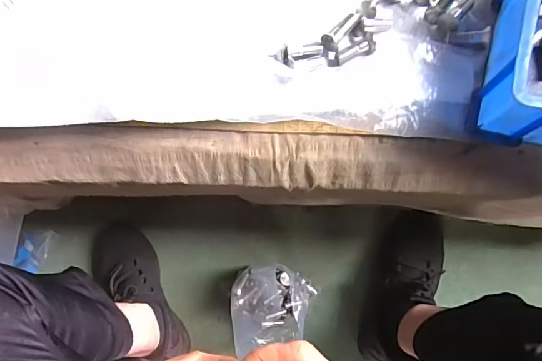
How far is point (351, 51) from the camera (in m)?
0.366
